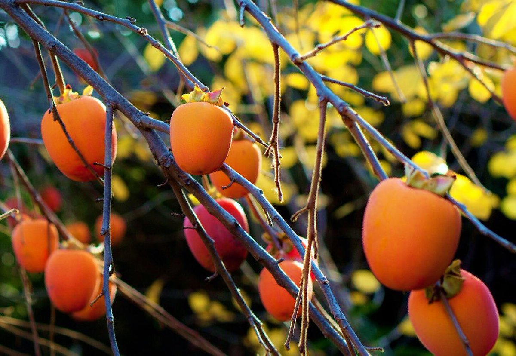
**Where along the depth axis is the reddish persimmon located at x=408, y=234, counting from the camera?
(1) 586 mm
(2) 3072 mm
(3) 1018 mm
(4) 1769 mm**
1

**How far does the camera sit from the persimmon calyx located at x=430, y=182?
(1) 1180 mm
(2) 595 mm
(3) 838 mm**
2

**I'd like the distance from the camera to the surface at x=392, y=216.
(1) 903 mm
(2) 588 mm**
2

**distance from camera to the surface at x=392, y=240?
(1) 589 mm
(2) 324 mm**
1

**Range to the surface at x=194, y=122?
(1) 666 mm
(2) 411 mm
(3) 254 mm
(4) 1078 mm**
1

